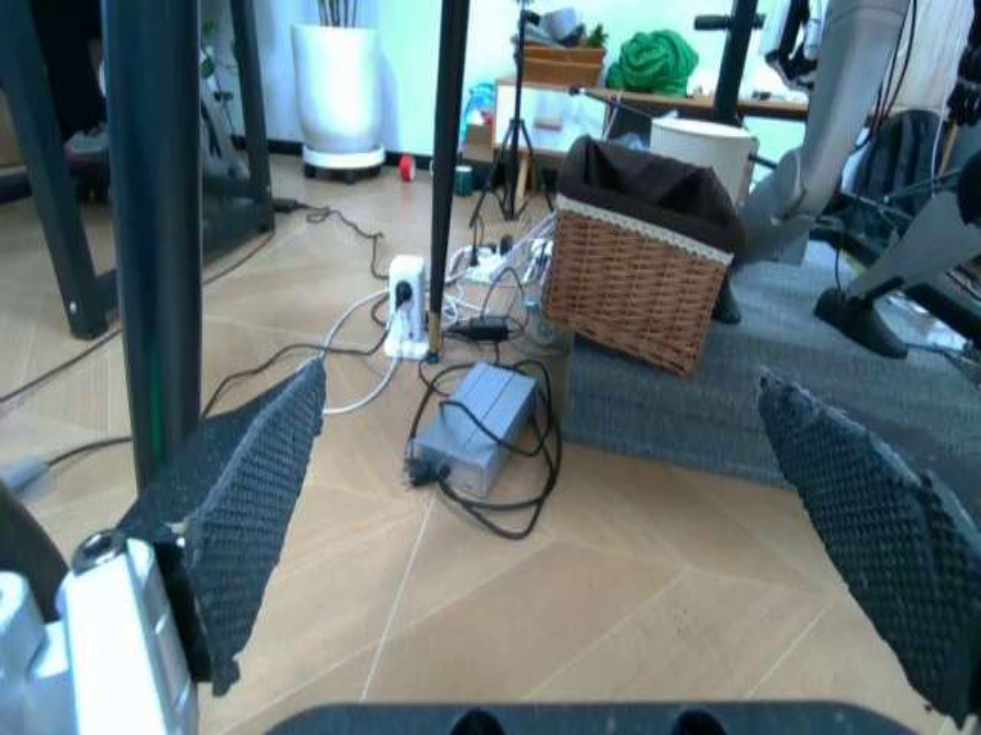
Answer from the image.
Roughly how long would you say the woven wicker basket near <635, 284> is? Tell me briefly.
Roughly 28 cm.
